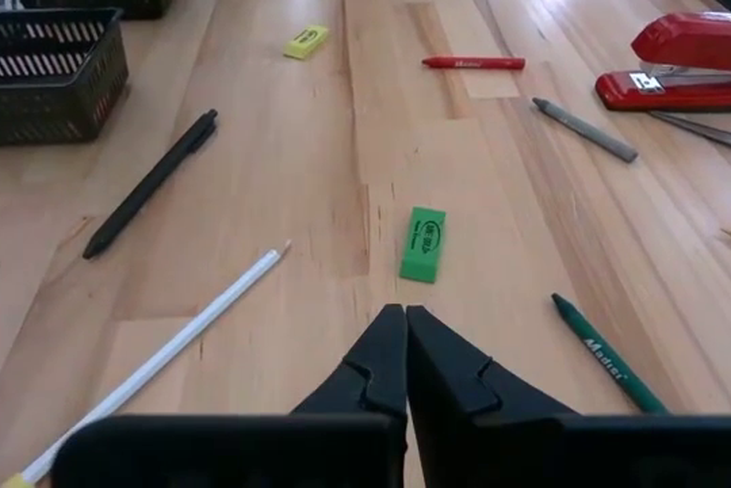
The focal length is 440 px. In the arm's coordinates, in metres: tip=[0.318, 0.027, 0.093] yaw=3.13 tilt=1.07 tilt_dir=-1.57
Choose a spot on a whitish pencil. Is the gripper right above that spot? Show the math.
Whitish pencil: pixel (178, 343)
Spot straight below the gripper: (395, 448)
Error right in the image ≈ -0.107 m
Error up in the image ≈ 0.048 m
Image right, in the arm's axes = (cos(yaw), sin(yaw)) = (cos(3.13), sin(3.13)) = (-1.000, 0.012)
Image up, in the arm's axes = (-sin(yaw), cos(yaw)) = (-0.012, -1.000)
Move = error right × image right + error up × image up = -0.107 × (-1.000, 0.012) + 0.048 × (-0.012, -1.000) = (0.106, -0.049) m
New position = tip + move = (0.318, 0.027) + (0.106, -0.049) = (0.424, -0.022) m
Distance to move = √(0.106² + (-0.049)²) = 0.117 m
Lined up (within 0.02 m)? 0.117 ≥ 0.02, so no
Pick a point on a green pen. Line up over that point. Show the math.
Green pen: pixel (609, 355)
Spot straight below the gripper: (395, 448)
Error right in the image ≈ 0.105 m
Error up in the image ≈ 0.039 m
Image right, in the arm's axes = (cos(yaw), sin(yaw)) = (cos(3.13), sin(3.13)) = (-1.000, 0.012)
Image up, in the arm's axes = (-sin(yaw), cos(yaw)) = (-0.012, -1.000)
Move = error right × image right + error up × image up = 0.105 × (-1.000, 0.012) + 0.039 × (-0.012, -1.000) = (-0.105, -0.038) m
New position = tip + move = (0.318, 0.027) + (-0.105, -0.038) = (0.213, -0.011) m
Distance to move = √((-0.105)² + (-0.038)²) = 0.112 m
Lined up to begin with (within 0.02 m)? 0.112 ≥ 0.02, so no
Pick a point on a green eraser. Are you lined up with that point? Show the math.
Green eraser: pixel (425, 244)
Spot straight below the gripper: (395, 448)
Error right in the image ≈ 0.021 m
Error up in the image ≈ 0.106 m
Image right, in the arm's axes = (cos(yaw), sin(yaw)) = (cos(3.13), sin(3.13)) = (-1.000, 0.012)
Image up, in the arm's axes = (-sin(yaw), cos(yaw)) = (-0.012, -1.000)
Move = error right × image right + error up × image up = 0.021 × (-1.000, 0.012) + 0.106 × (-0.012, -1.000) = (-0.022, -0.106) m
New position = tip + move = (0.318, 0.027) + (-0.022, -0.106) = (0.296, -0.079) m
Distance to move = √((-0.022)² + (-0.106)²) = 0.108 m
Lined up (within 0.02 m)? 0.108 ≥ 0.02, so no
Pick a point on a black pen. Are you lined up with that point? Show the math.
Black pen: pixel (152, 183)
Spot straight below the gripper: (395, 448)
Error right in the image ≈ -0.152 m
Error up in the image ≈ 0.159 m
Image right, in the arm's axes = (cos(yaw), sin(yaw)) = (cos(3.13), sin(3.13)) = (-1.000, 0.012)
Image up, in the arm's axes = (-sin(yaw), cos(yaw)) = (-0.012, -1.000)
Move = error right × image right + error up × image up = -0.152 × (-1.000, 0.012) + 0.159 × (-0.012, -1.000) = (0.150, -0.161) m
New position = tip + move = (0.318, 0.027) + (0.150, -0.161) = (0.468, -0.134) m
Distance to move = √(0.150² + (-0.161)²) = 0.220 m
Lined up (within 0.02 m)? 0.220 ≥ 0.02, so no
